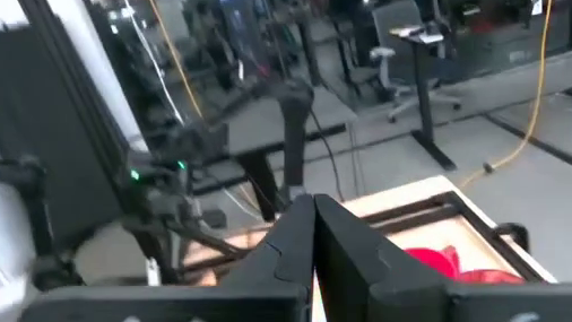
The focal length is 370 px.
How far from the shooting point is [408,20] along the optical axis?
3.42 m

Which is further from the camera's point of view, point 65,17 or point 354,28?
point 354,28

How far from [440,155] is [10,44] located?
11.331 feet

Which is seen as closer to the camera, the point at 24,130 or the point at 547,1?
the point at 547,1

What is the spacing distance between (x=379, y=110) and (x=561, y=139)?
5.510 ft

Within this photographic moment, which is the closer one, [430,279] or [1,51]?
[430,279]

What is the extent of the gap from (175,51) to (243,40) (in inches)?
105.57

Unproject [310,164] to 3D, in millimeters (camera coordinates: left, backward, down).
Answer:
(-217, -3287, 28)

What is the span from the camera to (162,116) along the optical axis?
156.36 inches

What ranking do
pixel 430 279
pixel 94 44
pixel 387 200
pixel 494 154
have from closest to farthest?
pixel 430 279 → pixel 387 200 → pixel 494 154 → pixel 94 44

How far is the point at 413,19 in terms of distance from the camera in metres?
3.43

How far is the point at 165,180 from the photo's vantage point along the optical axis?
2.369 ft

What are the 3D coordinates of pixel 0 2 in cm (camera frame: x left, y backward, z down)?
(243.7, -302.5, -134.9)

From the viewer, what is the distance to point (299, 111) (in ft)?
2.59

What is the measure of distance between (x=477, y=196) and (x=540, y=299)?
257.0 centimetres

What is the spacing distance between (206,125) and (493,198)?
2100 mm

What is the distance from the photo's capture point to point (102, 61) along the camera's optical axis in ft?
11.47

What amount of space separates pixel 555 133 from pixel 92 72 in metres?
3.97

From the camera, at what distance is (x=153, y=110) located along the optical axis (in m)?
3.93

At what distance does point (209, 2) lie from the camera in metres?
3.63

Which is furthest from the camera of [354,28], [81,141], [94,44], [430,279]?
[354,28]

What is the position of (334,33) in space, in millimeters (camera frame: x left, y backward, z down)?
(-515, -3886, -1370)

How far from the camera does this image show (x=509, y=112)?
319.9 cm
